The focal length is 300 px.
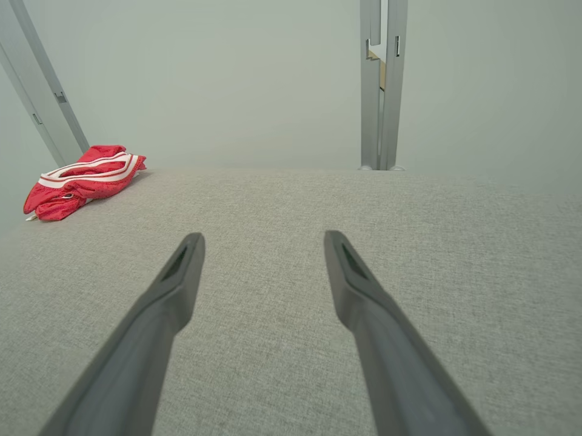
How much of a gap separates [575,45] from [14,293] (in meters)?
0.864

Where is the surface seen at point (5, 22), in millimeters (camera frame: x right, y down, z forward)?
(-851, -592, 753)

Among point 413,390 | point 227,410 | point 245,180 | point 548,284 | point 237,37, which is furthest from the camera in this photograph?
point 237,37

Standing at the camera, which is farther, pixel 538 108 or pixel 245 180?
pixel 538 108

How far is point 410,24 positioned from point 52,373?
71.0 cm

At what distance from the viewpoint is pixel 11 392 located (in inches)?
7.77

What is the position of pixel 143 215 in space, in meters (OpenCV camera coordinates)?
(-0.195, -0.003, 0.375)

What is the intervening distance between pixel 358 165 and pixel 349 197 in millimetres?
408

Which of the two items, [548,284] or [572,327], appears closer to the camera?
[572,327]

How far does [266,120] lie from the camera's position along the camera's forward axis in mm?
745

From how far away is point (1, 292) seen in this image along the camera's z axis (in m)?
0.287

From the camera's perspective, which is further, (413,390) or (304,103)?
(304,103)

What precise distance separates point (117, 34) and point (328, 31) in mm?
573

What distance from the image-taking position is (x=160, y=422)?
0.172 meters

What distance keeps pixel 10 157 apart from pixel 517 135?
130.4cm

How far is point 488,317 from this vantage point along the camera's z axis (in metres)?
0.206

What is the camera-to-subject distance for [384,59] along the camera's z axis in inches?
23.67

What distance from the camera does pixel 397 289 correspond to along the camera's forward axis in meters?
0.231

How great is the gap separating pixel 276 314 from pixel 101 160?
0.434 metres

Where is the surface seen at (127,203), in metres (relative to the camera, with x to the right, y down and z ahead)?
(-0.244, -0.022, 0.419)

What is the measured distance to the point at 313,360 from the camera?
19.3 centimetres

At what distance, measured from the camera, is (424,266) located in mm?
248

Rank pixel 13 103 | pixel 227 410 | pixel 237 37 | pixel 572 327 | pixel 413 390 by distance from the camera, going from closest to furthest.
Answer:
1. pixel 413 390
2. pixel 227 410
3. pixel 572 327
4. pixel 237 37
5. pixel 13 103
